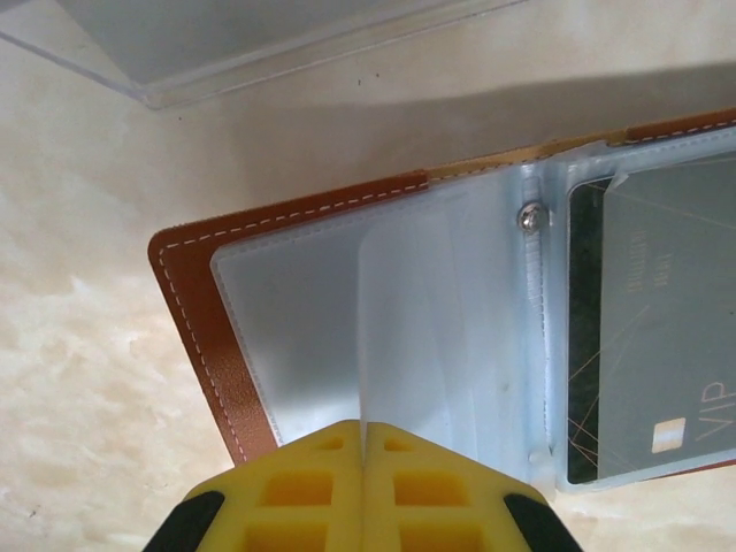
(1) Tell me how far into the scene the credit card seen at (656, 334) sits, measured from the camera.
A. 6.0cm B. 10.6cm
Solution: B
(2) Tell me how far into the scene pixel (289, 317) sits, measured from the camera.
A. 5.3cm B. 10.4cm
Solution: B
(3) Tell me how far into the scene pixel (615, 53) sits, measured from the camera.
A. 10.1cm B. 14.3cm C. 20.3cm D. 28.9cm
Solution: A
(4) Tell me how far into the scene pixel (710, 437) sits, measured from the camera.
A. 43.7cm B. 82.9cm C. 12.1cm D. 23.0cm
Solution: C
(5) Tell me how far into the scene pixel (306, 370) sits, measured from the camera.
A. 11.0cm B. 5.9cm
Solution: A
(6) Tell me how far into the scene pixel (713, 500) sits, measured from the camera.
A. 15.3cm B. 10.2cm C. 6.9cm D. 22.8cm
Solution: A
